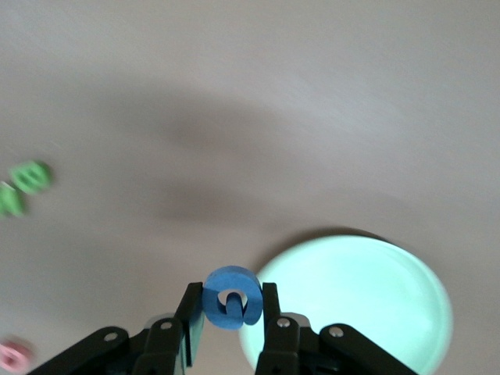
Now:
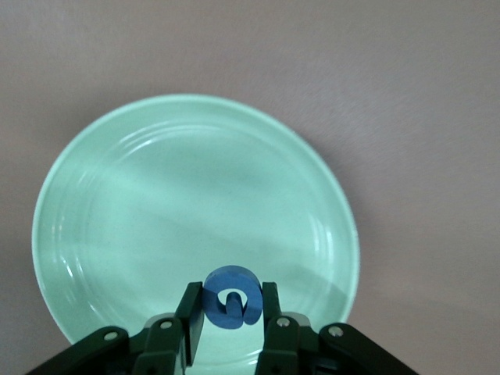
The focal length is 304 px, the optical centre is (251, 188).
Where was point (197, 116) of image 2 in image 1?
[339, 241]
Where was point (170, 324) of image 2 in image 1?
on the gripper
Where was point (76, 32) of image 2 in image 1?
[255, 190]
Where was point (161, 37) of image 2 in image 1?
[312, 191]
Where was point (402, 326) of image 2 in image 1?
[463, 352]
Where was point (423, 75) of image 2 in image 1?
[477, 207]
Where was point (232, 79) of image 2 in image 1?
[357, 214]
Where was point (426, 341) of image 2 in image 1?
[480, 360]
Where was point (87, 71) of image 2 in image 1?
[262, 212]
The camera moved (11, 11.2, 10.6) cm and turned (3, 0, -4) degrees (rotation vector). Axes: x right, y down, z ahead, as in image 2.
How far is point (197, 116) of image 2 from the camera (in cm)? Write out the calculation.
Same point in image 1: (339, 241)
Lens distortion: small
Without the rotation = (339, 241) rotated by (-3, 0, 4) degrees = (335, 264)
Disparity in y = 264 - 116 = 148 px
Pixels from centre = 264 - 188 = 76 px
Depth = (focal length * move down - pixels from centre * move ahead) / disparity = (304 * 11.2 - 76 * 10.6) / 148 = (3404.8 - 805.6) / 148 = 2599.2 / 148 = 17.6 cm
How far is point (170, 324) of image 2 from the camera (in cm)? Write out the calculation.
Same point in image 1: it moves with the camera, so can't triangulate
Depth: about 11.6 cm
